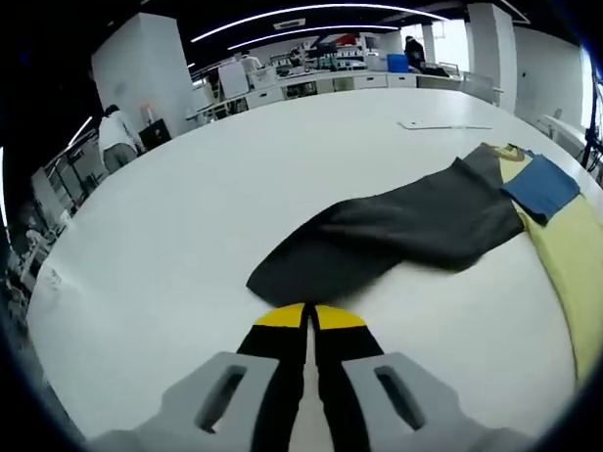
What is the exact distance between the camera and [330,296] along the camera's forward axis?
0.455 ft

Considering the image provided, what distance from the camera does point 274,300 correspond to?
0.491ft

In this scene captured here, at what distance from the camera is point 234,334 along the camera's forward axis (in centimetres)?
14.2

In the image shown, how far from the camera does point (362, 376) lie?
5.3 centimetres

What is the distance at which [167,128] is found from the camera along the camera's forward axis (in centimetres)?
182.0

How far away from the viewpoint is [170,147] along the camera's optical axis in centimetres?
73.5

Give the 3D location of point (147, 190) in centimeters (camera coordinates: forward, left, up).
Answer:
(42.5, 40.4, 8.8)

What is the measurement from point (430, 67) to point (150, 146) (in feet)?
11.605

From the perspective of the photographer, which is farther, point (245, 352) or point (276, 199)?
point (276, 199)

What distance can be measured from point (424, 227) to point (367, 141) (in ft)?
0.747

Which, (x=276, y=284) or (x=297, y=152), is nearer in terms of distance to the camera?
(x=276, y=284)

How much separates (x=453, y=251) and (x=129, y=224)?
1.696ft

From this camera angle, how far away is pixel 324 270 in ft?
0.519

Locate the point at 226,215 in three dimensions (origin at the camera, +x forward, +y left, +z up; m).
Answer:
(0.257, 0.097, 0.013)

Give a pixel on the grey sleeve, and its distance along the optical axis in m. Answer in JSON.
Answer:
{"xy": [394, 233], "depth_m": 0.167}

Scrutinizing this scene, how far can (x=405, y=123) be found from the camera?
38.0 cm

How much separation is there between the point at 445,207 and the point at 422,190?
0.129 ft

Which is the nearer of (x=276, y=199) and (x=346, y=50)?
(x=276, y=199)
